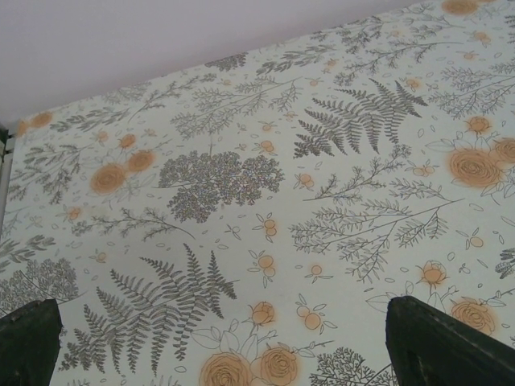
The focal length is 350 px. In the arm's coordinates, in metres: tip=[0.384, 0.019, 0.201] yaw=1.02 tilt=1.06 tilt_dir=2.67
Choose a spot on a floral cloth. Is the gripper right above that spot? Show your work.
Floral cloth: pixel (219, 310)
Where the gripper would land: below the picture
Offset right in the picture ≈ -0.032 m
Offset up in the picture ≈ 0.059 m
Picture right, in the arm's axes = (cos(yaw), sin(yaw)) = (cos(1.02), sin(1.02)) = (0.523, 0.852)
Picture up, in the arm's axes = (-sin(yaw), cos(yaw)) = (-0.852, 0.523)
Move = offset right × picture right + offset up × picture up = -0.032 × (0.523, 0.852) + 0.059 × (-0.852, 0.523) = (-0.067, 0.004) m
Target = tip + move = (0.384, 0.019) + (-0.067, 0.004) = (0.317, 0.023) m
Length of the move = √((-0.067)² + 0.004²) = 0.067 m
Lined up (within 0.02 m)? 0.067 ≥ 0.02, so no
